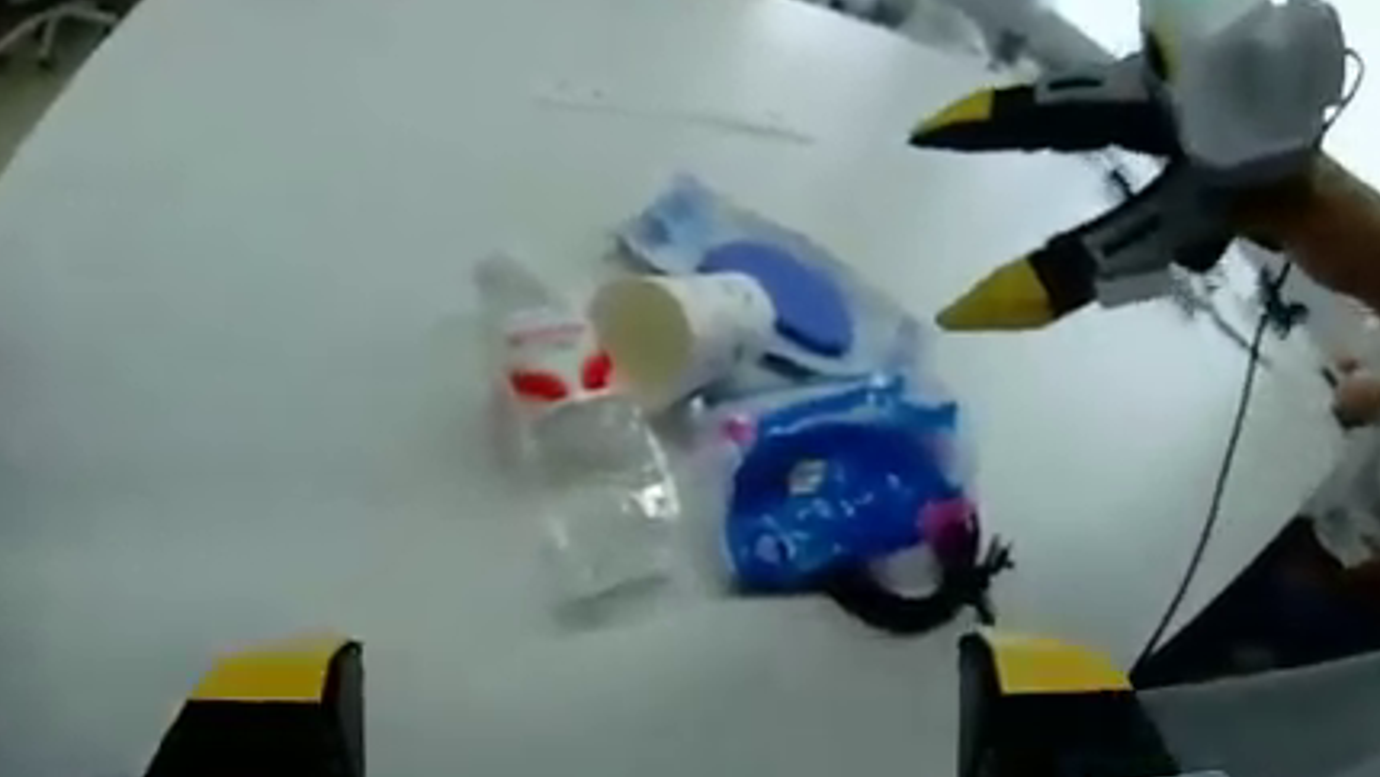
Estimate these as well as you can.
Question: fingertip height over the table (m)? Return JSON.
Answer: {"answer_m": 0.141}

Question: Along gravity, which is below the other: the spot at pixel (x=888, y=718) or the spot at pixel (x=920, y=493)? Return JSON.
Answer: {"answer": "spot at pixel (x=888, y=718)"}

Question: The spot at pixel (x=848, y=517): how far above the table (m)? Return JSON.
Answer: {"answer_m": 0.024}

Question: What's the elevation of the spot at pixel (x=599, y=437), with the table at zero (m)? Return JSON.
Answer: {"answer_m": 0.045}

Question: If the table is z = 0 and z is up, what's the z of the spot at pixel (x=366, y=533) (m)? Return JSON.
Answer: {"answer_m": 0.000}

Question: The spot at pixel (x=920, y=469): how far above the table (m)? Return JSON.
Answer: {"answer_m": 0.043}

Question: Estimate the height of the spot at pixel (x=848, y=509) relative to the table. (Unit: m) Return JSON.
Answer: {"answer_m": 0.025}

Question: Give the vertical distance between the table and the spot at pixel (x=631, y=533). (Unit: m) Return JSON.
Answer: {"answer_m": 0.027}

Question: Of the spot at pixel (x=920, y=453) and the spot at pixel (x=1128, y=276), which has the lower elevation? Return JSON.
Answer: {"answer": "spot at pixel (x=920, y=453)"}

